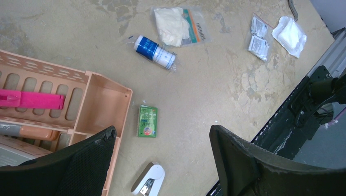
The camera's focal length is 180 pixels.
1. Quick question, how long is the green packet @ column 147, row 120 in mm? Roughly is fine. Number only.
58
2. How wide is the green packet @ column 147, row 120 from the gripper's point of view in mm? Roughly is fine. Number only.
33
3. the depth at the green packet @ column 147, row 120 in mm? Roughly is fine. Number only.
325
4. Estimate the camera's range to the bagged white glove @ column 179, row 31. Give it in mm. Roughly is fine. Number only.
378
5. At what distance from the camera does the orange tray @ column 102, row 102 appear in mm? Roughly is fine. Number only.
318
